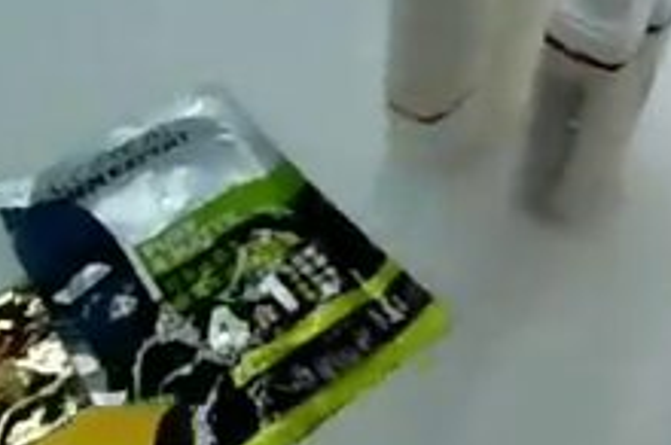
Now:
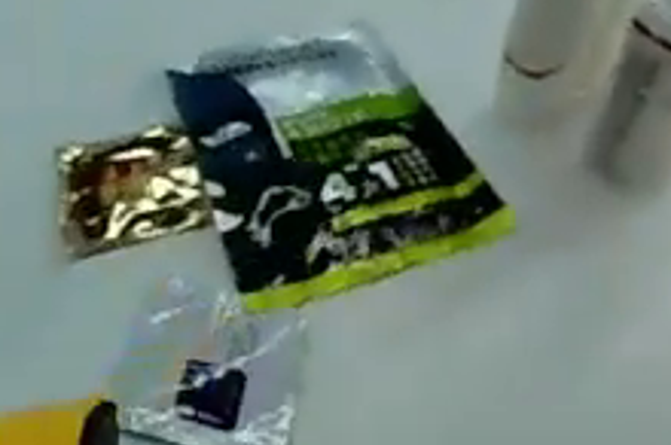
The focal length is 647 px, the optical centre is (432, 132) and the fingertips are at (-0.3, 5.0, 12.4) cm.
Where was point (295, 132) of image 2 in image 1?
[160, 261]
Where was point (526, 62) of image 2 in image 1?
[416, 106]
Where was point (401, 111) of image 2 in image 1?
[278, 197]
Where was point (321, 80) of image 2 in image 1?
[177, 179]
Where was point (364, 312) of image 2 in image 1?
out of view
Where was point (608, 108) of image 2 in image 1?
[532, 142]
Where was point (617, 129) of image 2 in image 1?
[549, 171]
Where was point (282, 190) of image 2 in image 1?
[162, 345]
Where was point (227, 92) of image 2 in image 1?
[72, 225]
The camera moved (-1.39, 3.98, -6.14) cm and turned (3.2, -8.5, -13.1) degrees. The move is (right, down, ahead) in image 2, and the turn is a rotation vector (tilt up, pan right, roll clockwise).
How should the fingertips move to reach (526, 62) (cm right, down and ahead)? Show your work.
Match in image 1: (416, 106)
Lens distortion: small
With the camera's turn undone = (416, 106) rotated by (-3.2, 8.5, 13.1) degrees = (514, 150)
Shift in y = 150 - 62 = 88 px
Pixels from centre = 150 - 132 = 18 px
Depth = (focal length * move down - pixels from centre * move ahead) / shift = (647 * 3.98 - 18 * (-6.14)) / 88 = (2575.06 - (-110.52)) / 88 = 2685.58 / 88 = 30.5 cm
Right of the camera = (x - centre x) * depth / focal length = (526 - 432) * 30.5 / 647 = 4.4 cm
Down from the camera = (y - centre y) * depth / focal length = (62 - 132) * 30.5 / 647 = -3.3 cm
From the fingertips = (right, down, depth) - fingertips = (4.4, -3.3, 30.5) - (-0.3, 5.0, 12.4) = (4.7, -8.3, 18.1) cm
Between the fingers? no
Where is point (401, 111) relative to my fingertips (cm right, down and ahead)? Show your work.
Match in image 1: (278, 197)
Lens distortion: small
With the camera's turn undone = (278, 197) rotated by (-3.2, 8.5, 13.1) degrees = (361, 206)
Shift in y = 206 - 111 = 95 px
Pixels from centre = 206 - 132 = 74 px
Depth = (focal length * move down - pixels from centre * move ahead) / shift = (647 * 3.98 - 74 * (-6.14)) / 95 = (2575.06 - (-454.36)) / 95 = 3029.42 / 95 = 31.9 cm
Right of the camera = (x - centre x) * depth / focal length = (401 - 432) * 31.9 / 647 = -1.5 cm
Down from the camera = (y - centre y) * depth / focal length = (111 - 132) * 31.9 / 647 = -1.0 cm
From the fingertips = (right, down, depth) - fingertips = (-1.5, -1.0, 31.9) - (-0.3, 5.0, 12.4) = (-1.2, -6.0, 19.5) cm
Between the fingers? no
